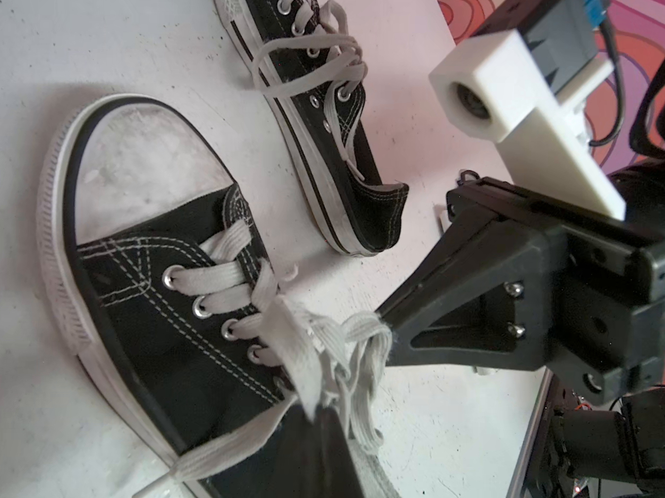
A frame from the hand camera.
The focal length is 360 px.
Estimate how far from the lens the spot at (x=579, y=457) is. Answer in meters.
0.401 meters

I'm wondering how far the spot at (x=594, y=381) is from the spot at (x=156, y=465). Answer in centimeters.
19.0 centimeters

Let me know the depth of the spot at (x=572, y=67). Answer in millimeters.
134 millimeters

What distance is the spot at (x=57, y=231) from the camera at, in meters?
0.122 meters

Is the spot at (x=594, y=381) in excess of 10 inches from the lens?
no

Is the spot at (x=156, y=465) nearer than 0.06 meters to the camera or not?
no

